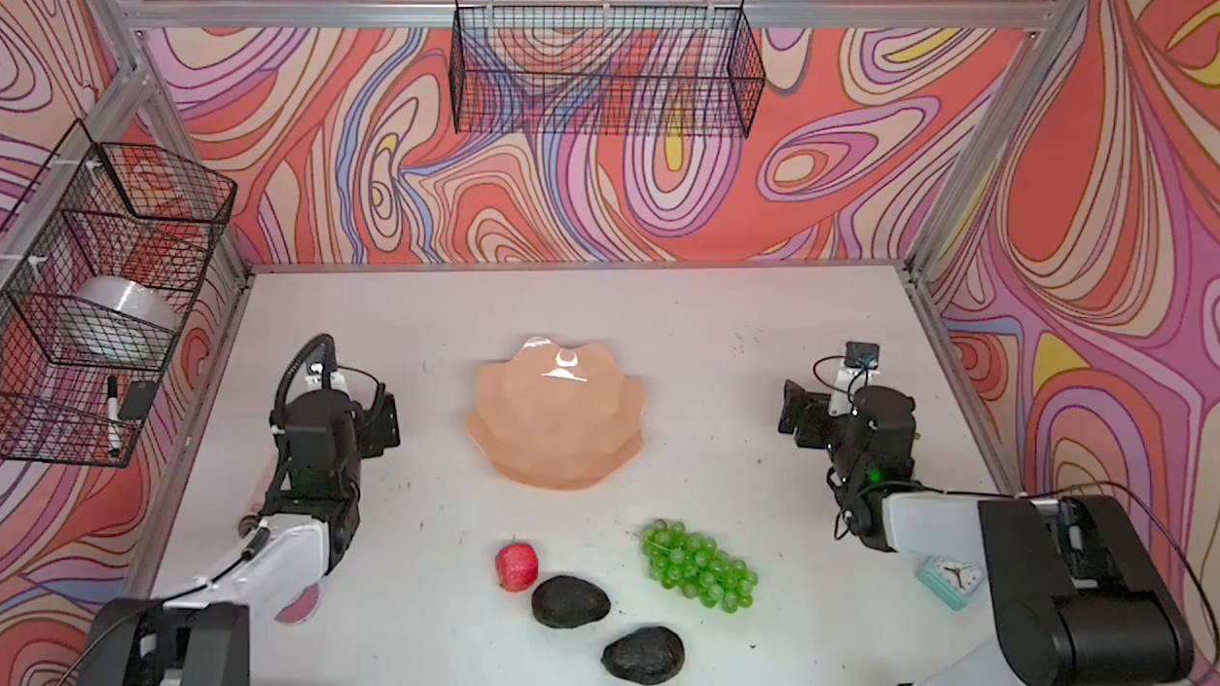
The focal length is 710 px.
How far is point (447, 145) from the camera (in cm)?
110.4
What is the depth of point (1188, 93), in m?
0.757
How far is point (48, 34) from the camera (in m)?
0.802
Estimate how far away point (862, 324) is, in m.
1.183
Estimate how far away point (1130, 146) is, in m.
0.826
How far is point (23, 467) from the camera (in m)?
0.767
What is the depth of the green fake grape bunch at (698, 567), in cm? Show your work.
True size ~ 14.9 cm
Opposite edges: (640, 538), (756, 596)
Size in pixels = sqrt((756 - 640)**2 + (596 - 538)**2) = 130 px
Distance from the camera = focal length * true size / size in pixels = 710 * 14.9 / 130 = 81.4 cm
